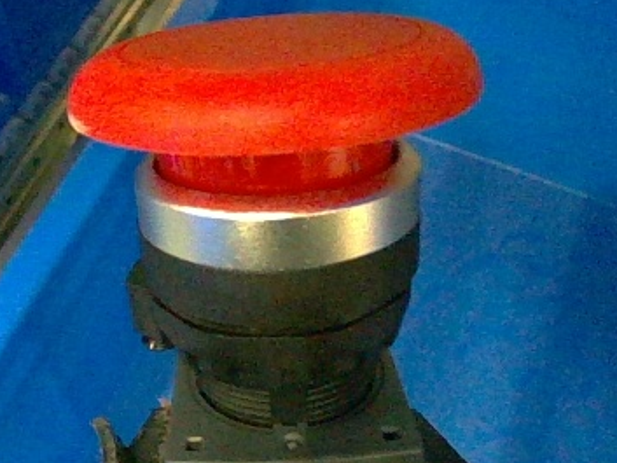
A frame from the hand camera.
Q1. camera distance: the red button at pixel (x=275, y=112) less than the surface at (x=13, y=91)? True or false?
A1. true

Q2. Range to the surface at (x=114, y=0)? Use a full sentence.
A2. The surface at (x=114, y=0) has a depth from the camera of 54.9 centimeters.

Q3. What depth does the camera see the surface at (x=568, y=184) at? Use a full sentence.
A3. The camera is separated from the surface at (x=568, y=184) by 47.6 centimeters.

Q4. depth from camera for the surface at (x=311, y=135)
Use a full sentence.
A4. The camera is separated from the surface at (x=311, y=135) by 6.2 centimeters.

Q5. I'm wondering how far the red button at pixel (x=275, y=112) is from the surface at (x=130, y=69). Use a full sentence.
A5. A straight line from the surface at (x=130, y=69) to the red button at pixel (x=275, y=112) would be 1.7 centimeters long.

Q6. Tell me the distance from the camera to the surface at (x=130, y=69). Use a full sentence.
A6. The camera is separated from the surface at (x=130, y=69) by 6.8 centimeters.

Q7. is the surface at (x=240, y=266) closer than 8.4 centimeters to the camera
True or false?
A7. true

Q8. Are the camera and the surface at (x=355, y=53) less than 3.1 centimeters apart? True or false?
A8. false

